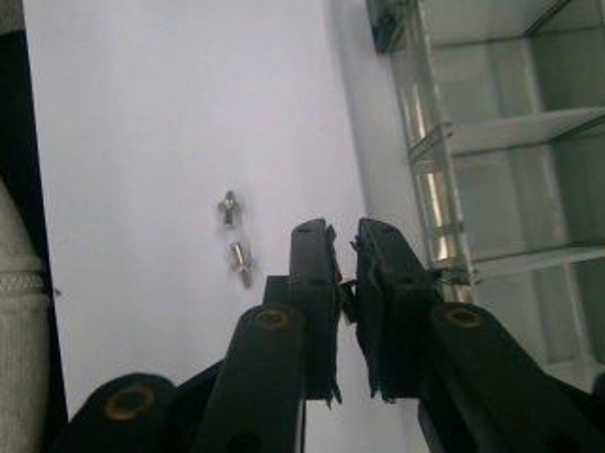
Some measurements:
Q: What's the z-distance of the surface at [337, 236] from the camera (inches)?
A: ~6.7 inches
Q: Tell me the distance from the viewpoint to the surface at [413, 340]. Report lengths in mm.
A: ~75 millimetres
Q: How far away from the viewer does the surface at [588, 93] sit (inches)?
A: ~5.9 inches
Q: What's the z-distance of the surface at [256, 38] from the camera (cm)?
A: ~17.4 centimetres
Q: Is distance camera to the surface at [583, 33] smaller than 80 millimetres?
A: No
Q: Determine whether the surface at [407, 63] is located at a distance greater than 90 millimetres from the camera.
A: Yes
